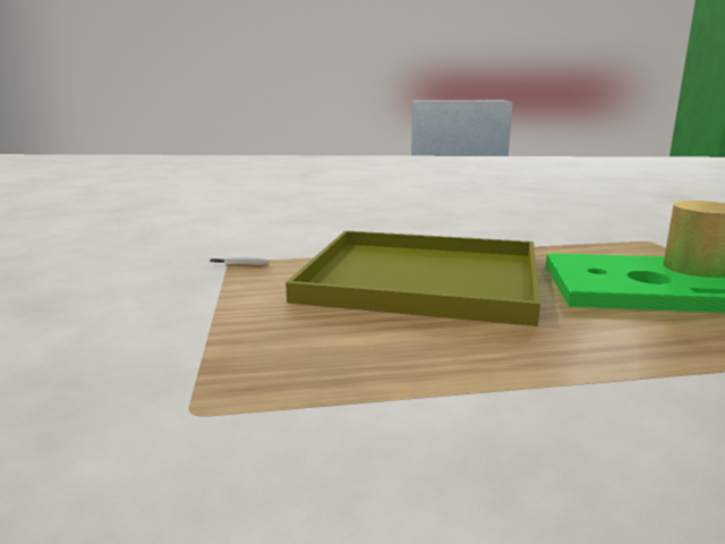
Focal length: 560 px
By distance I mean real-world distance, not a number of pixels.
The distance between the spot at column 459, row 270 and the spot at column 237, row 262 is 7 inches.
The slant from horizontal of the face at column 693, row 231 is 90°.
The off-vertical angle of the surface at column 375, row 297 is 0°.
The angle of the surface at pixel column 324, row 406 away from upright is 88°.
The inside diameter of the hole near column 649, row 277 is 1 inch.
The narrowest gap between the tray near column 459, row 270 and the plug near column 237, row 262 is 2 inches.
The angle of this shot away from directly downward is 71°.
